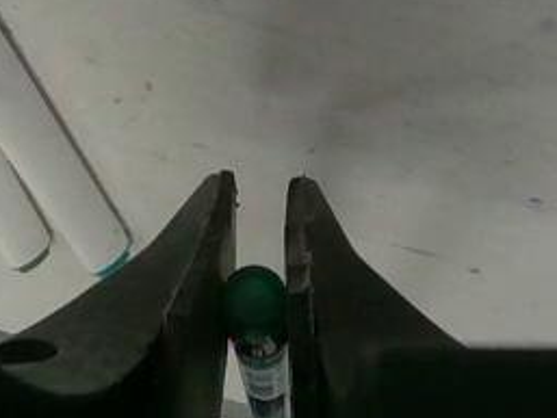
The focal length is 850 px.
From where this photo was taken, how far away is the spot at pixel column 193, row 120? About 17.3 centimeters.
Which object lies further away from the lens, the green-ended pen near column 256, row 304 or the spot at pixel column 395, row 154? The spot at pixel column 395, row 154.
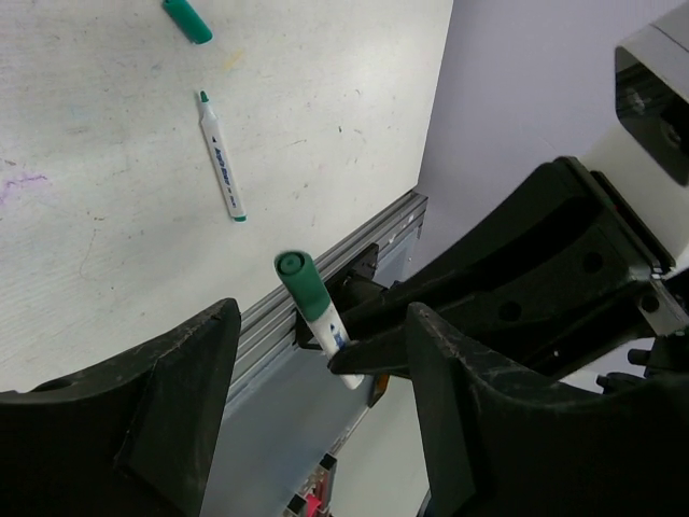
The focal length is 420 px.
From where this photo was taken, how far away is the loose green cap near column 188, row 19? About 24.6 centimeters.
Which object lies further away from the lens, the spot at pixel column 647, row 157 or the uncapped green pen near column 223, row 158? The uncapped green pen near column 223, row 158.
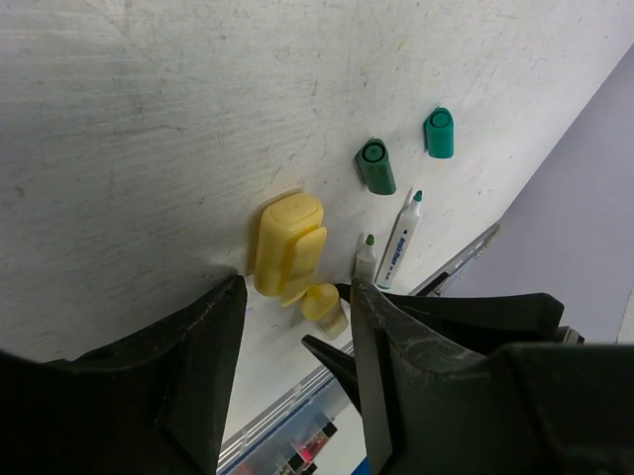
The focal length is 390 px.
From where this photo was taken, how far away is the white table near column 119, row 119? About 7.5 centimeters.
Which object lies further away from the lens, the spot at pixel column 465, row 58 or the chunky yellow plastic cap near column 287, row 242? The spot at pixel column 465, row 58.
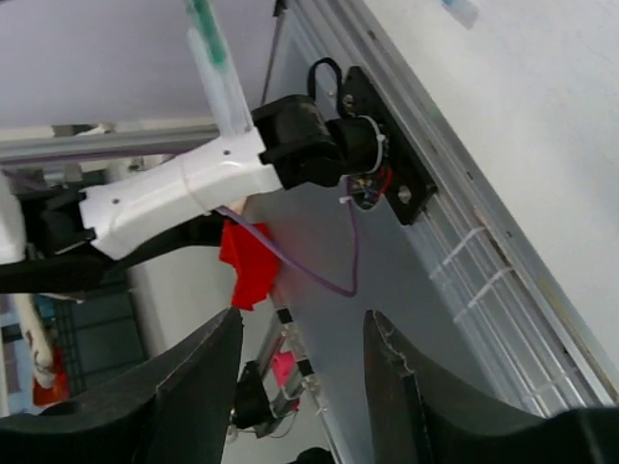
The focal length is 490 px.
From where this photo was taken, how far away is the spot at pixel column 500, row 308? About 44.5 centimeters.
Which object lies further away from the lens, the spot at pixel column 246, row 78 or the spot at pixel column 519, row 40? The spot at pixel column 246, row 78.
